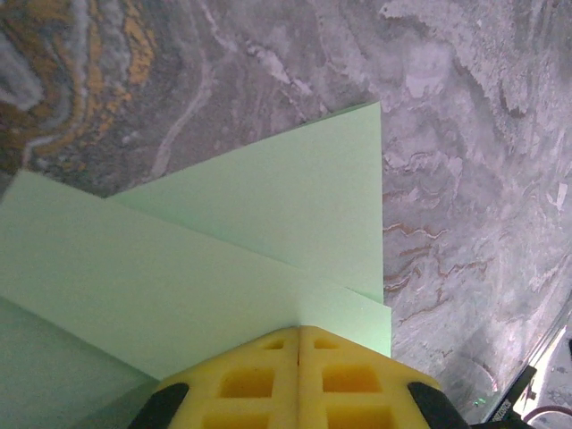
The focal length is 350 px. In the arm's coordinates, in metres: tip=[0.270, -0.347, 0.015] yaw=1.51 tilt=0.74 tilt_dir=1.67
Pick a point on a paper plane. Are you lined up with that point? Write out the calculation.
Paper plane: pixel (232, 259)
Going straight down, the gripper lands at: (293, 345)
Gap right in the picture ≈ -0.018 m
Gap up in the picture ≈ 0.033 m
Picture right, in the arm's axes = (cos(yaw), sin(yaw)) = (cos(1.51), sin(1.51)) = (0.061, 0.998)
Picture up, in the arm's axes = (-sin(yaw), cos(yaw)) = (-0.998, 0.061)
Move = gap right · picture right + gap up · picture up = -0.018 · (0.061, 0.998) + 0.033 · (-0.998, 0.061) = (-0.034, -0.016) m
Goal = tip + move = (0.270, -0.347) + (-0.034, -0.016) = (0.236, -0.363) m
Distance to move = √((-0.034)² + (-0.016)²) = 0.038 m
Lined up (within 0.02 m)? 0.038 ≥ 0.02, so no
